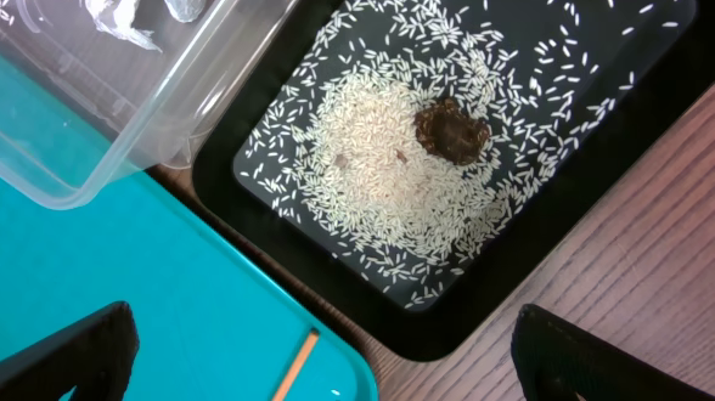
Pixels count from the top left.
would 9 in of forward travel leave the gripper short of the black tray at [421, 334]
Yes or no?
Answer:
No.
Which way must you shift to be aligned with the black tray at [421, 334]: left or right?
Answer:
Right.
